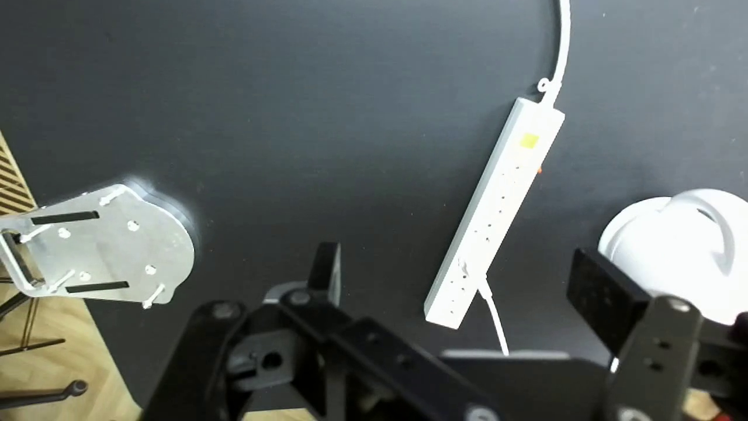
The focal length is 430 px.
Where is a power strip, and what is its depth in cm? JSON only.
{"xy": [536, 120], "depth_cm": 50.1}
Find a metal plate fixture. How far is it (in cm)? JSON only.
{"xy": [107, 244], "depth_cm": 60.5}
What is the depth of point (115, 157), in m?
0.567
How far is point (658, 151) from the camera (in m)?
0.542
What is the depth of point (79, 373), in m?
1.866
